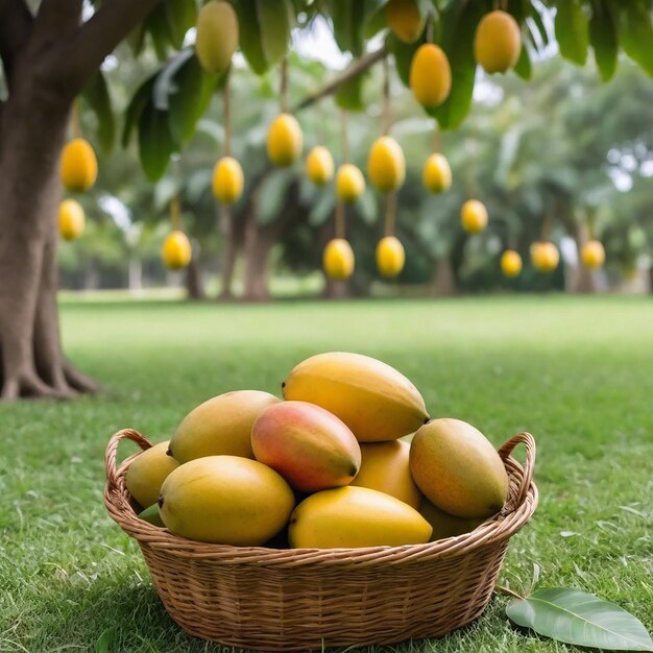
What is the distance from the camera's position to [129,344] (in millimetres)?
8812

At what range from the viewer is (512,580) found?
1.99 m

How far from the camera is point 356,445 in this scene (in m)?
1.75

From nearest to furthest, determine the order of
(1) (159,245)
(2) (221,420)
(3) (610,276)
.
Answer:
(2) (221,420)
(3) (610,276)
(1) (159,245)

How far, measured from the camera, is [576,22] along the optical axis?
413 cm

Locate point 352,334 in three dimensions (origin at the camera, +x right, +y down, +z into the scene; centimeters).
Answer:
(30, 9, 941)

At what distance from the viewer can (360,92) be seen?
5398mm

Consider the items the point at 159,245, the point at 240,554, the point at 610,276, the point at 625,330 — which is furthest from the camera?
the point at 159,245

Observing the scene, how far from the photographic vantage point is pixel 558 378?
5570 mm

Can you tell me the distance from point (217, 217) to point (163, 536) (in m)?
21.2

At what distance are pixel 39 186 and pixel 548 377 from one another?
3511mm

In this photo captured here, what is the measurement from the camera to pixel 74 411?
433cm

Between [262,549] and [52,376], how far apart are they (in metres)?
3.82

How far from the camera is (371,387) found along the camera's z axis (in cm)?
186

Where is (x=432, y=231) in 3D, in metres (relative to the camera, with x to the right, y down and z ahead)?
(2.59, -2.34, 19.91)

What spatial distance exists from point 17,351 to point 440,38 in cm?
297

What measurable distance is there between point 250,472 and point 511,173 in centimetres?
1914

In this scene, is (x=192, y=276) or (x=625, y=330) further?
(x=192, y=276)

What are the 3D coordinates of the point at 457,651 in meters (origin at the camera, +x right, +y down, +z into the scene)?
(0.26, 0.64, 1.60)

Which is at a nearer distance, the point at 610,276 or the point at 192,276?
the point at 192,276

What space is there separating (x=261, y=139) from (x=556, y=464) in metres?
16.3

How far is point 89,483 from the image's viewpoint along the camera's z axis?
2.96m

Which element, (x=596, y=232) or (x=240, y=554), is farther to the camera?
(x=596, y=232)
